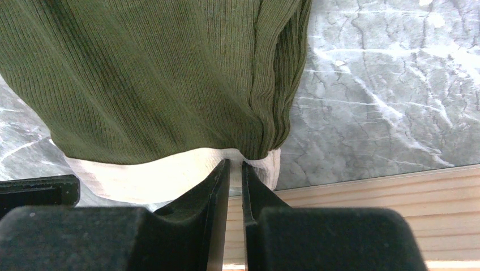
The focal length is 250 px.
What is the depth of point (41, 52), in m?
0.11
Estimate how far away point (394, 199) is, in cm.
13.0
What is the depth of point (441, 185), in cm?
12.6
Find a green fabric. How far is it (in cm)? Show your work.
Pixel: (152, 79)
Opposite edges: (7, 82), (298, 82)
Apparent span = 298 - 7 = 291 px
Real span ≈ 14.4 cm
Depth = focal length * real span / apparent span = 250 * 14.4 / 291 = 12.4 cm
